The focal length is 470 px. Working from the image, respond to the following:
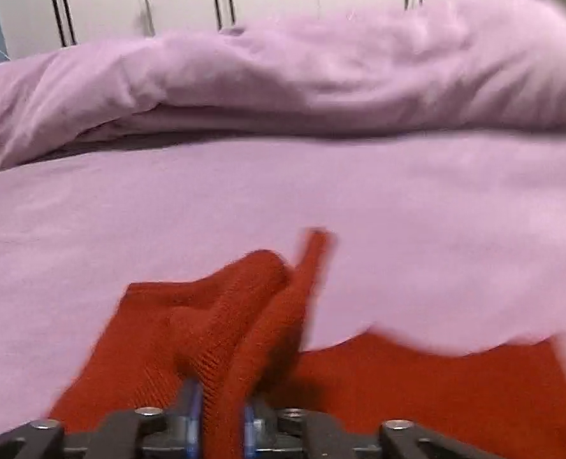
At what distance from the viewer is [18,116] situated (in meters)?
0.75

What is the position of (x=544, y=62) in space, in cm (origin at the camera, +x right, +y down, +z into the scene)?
(39.4, -25.4, 60.1)

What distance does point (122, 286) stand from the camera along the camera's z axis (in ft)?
1.29

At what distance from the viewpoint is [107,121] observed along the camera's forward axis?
730 millimetres

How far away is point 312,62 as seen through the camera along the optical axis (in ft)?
2.15

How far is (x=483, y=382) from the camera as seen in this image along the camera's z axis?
0.773ft

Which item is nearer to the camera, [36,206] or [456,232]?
[456,232]

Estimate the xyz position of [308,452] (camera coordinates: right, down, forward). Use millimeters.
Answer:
(6, 41, 81)

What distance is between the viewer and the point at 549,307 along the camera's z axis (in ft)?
1.04

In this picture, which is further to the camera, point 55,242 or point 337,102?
point 337,102

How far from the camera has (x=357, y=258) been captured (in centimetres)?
39.7

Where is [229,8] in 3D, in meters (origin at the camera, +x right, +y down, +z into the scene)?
(-0.204, -0.956, 1.880)

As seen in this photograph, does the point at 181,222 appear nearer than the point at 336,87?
Yes

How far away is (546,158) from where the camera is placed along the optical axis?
560 millimetres

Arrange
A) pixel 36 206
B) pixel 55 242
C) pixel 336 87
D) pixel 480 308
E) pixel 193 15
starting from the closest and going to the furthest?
1. pixel 480 308
2. pixel 55 242
3. pixel 36 206
4. pixel 336 87
5. pixel 193 15

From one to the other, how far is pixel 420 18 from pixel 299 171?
40.6 centimetres

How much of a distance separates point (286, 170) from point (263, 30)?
0.28 metres

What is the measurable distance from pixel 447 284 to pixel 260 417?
285 millimetres

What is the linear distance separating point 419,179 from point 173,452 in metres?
0.49

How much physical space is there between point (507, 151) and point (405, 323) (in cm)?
38.3

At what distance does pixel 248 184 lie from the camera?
55.1 cm

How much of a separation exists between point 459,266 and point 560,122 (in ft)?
1.43

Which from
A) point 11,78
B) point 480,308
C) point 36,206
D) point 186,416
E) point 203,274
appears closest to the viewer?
point 186,416
